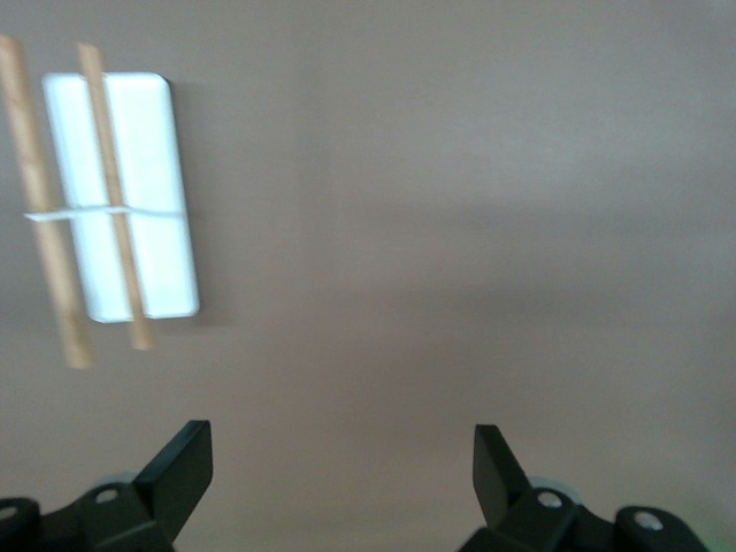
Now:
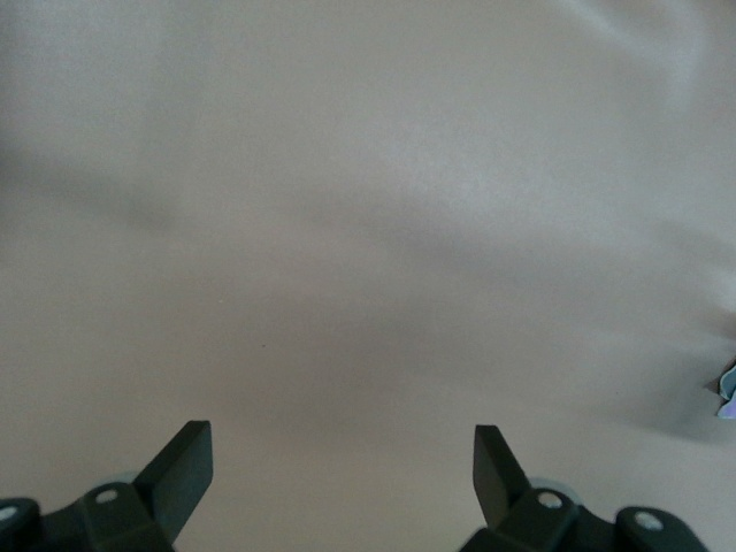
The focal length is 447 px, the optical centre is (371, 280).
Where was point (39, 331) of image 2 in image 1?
[269, 365]
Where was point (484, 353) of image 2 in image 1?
[614, 287]
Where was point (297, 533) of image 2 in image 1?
hidden
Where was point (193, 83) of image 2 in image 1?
[323, 151]
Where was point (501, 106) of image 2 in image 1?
[558, 75]
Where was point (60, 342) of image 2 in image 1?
[283, 369]
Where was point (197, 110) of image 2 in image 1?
[331, 170]
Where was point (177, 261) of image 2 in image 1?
[346, 284]
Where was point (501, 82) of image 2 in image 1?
[551, 56]
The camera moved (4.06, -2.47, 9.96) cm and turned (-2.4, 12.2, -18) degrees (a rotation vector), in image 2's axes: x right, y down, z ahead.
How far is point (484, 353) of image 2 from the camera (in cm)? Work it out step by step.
Match in image 1: (614, 287)
Lens distortion: small
Without the rotation = (614, 287) rotated by (2.4, -12.2, 18) degrees = (493, 323)
Disparity in y = 323 - 353 = -30 px
Pixels from centre = 323 - 280 = 43 px
Depth = (focal length * move down - pixels from centre * move ahead) / disparity = (447 * (-2.47) - 43 * 9.96) / (-30) = (-1104.09 - 428.28) / (-30) = -1532.37 / (-30) = 51.1 cm
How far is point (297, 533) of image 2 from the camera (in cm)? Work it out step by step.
Match in image 1: hidden, so can't triangulate
Depth: about 52.7 cm
